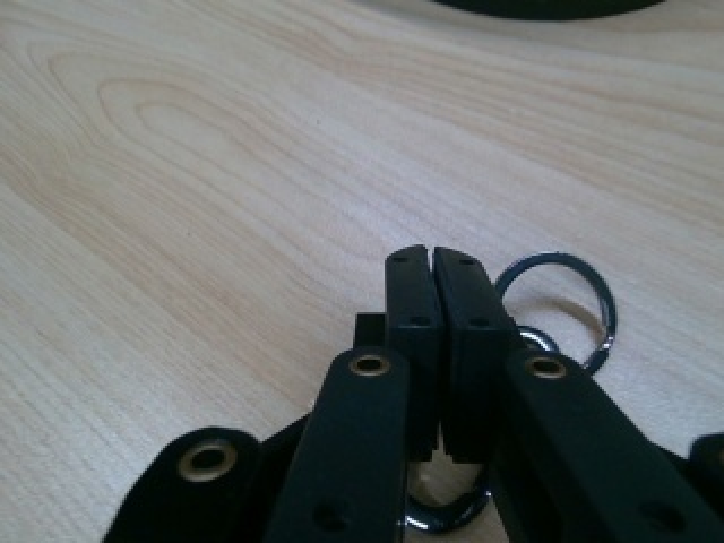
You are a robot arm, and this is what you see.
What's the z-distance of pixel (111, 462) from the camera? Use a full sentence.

In camera coordinates, pixel (111, 462) has a depth of 4 inches.

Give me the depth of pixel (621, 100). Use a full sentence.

The estimated depth of pixel (621, 100) from the camera is 6 inches.

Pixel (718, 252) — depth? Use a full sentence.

Looking through the camera, pixel (718, 252) is about 5 inches away.

